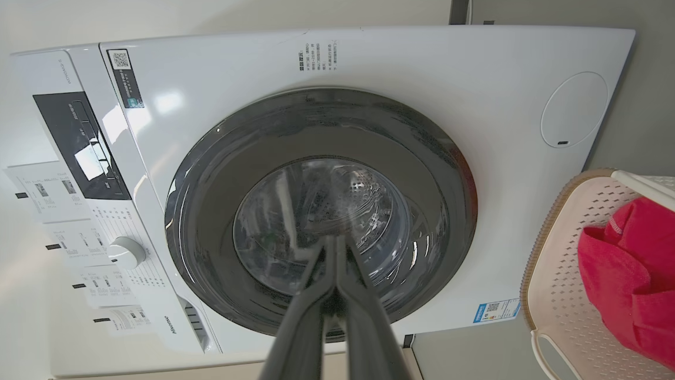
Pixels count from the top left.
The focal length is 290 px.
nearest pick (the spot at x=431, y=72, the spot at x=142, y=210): the spot at x=431, y=72
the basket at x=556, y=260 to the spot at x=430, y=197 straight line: 200 mm
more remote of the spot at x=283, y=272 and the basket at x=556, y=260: the spot at x=283, y=272
